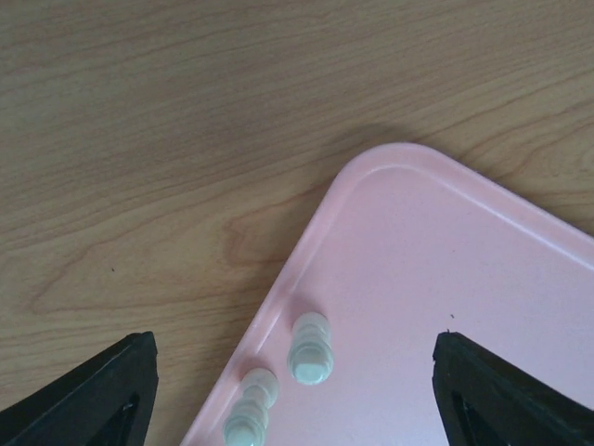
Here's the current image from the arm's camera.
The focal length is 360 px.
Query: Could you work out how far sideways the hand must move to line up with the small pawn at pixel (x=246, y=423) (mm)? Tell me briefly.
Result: 18 mm to the left, approximately.
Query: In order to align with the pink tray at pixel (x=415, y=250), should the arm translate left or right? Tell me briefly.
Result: right
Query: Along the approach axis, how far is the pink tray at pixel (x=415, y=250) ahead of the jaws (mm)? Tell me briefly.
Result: About 78 mm along the axis.
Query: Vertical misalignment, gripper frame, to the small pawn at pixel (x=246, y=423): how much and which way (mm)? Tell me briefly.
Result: Shift 46 mm down to line up.
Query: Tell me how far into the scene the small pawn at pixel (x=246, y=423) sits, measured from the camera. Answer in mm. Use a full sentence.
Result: The camera is 128 mm from the small pawn at pixel (x=246, y=423).
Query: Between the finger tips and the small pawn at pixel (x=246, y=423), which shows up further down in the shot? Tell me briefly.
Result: In the shot, the small pawn at pixel (x=246, y=423) appears further down.
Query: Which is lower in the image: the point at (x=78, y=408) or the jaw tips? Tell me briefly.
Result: In the image, the point at (x=78, y=408) appears lower than the jaw tips.
